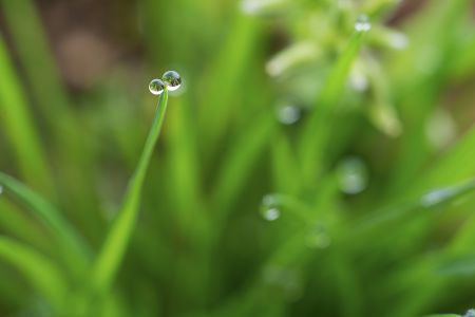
How far is the pair of dew drops located at (166, 82) from where the picture was taken? (in cm) Format: JSON
Answer: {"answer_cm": 12.5}
